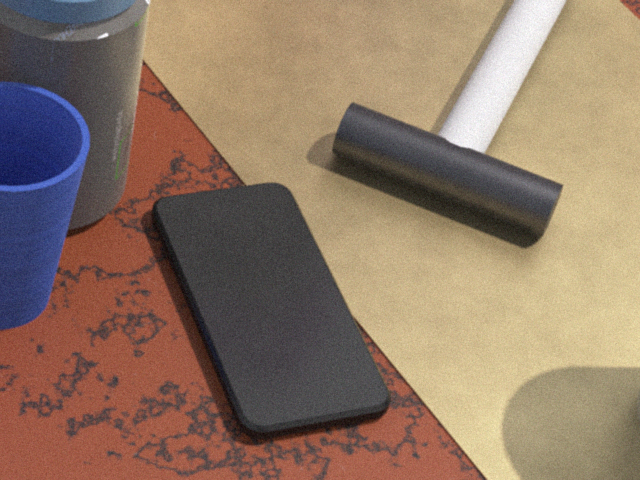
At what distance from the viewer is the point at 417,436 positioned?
33.54 inches

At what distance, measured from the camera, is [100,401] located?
836 mm

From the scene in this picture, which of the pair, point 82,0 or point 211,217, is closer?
point 82,0

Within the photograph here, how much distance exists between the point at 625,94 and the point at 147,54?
0.830 ft

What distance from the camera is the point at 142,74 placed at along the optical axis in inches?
38.99

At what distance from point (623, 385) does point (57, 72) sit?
290 millimetres

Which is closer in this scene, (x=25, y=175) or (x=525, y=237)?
(x=25, y=175)

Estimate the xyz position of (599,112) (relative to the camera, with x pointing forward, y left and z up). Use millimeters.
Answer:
(1028, -146, 66)

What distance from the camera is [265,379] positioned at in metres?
0.848

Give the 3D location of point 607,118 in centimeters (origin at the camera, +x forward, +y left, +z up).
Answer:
(102.5, -14.9, 6.3)

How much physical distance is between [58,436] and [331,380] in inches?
4.75

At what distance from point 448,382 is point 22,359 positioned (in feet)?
0.615

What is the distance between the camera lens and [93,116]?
0.852m

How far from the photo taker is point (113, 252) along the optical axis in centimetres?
90.0

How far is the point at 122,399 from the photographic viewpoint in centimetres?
83.9

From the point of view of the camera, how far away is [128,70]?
85.0cm

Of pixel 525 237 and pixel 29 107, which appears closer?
pixel 29 107
